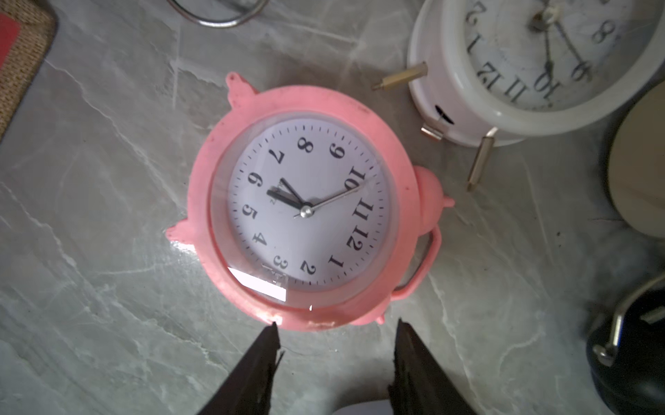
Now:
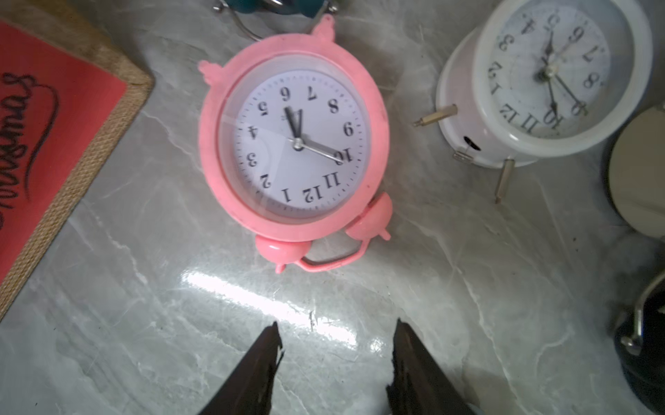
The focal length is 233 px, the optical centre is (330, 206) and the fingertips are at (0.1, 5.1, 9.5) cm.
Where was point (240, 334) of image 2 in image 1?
[181, 322]
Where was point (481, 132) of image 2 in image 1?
[455, 104]
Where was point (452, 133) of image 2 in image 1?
[422, 99]
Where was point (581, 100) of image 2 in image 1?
[585, 59]
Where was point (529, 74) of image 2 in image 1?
[522, 19]
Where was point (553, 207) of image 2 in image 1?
[538, 195]
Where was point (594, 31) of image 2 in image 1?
out of view
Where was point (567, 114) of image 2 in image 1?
[565, 79]
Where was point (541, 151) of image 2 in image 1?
[527, 129]
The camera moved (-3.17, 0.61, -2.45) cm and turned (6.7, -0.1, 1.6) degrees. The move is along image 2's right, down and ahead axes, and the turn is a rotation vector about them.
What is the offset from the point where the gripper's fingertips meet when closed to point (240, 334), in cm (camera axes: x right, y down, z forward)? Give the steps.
In image 1: (181, 322)
Lens distortion: small
Without the rotation = (181, 322) rotated by (-6.7, 0.1, -1.6) degrees = (175, 363)
Parallax in x = 175 − 240 = -65 px
Pixels from centre = 175 − 330 = -155 px
Depth = (focal length × move right − pixels from centre × move ahead) ÷ parallax = (233 × (-3.17) − (-155) × (-2.45)) ÷ (-65) = (-738.61 − 379.75) ÷ (-65) = -1118.36 ÷ (-65) = 17.2 cm
Right of the camera ≈ -6.7 cm
Down from the camera ≈ 8.8 cm
From the fingertips = (right, down, depth) − fingertips = (-6.7, 8.8, 17.2) − (0.1, 5.1, 9.5) = (-6.8, 3.7, 7.7) cm
If I closed now, would that point be between the fingertips? no
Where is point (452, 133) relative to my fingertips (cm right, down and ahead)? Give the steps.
In image 1: (422, 99)
Lens distortion: small
Without the rotation = (422, 99) rotated by (-6.7, 0.1, -1.6) degrees = (416, 128)
Parallax in x = 416 − 452 = -36 px
Pixels from centre = 416 − 330 = 86 px
Depth = (focal length × move right − pixels from centre × move ahead) ÷ parallax = (233 × (-3.17) − 86 × (-2.45)) ÷ (-36) = (-738.61 − (-210.7)) ÷ (-36) = -527.91 ÷ (-36) = 14.7 cm
Right of the camera ≈ 7.6 cm
Down from the camera ≈ -4.3 cm
From the fingertips = (right, down, depth) − fingertips = (7.6, -4.3, 14.7) − (0.1, 5.1, 9.5) = (7.5, -9.4, 5.2) cm
If I closed now, would that point be between the fingertips? no
